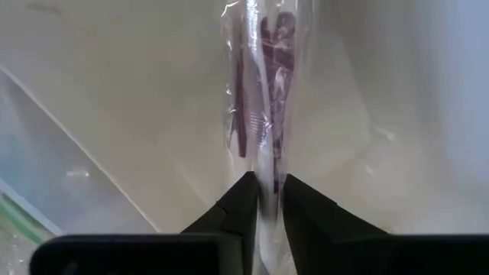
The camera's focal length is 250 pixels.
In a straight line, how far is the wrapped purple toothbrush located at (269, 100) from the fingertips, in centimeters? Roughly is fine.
4 centimeters.

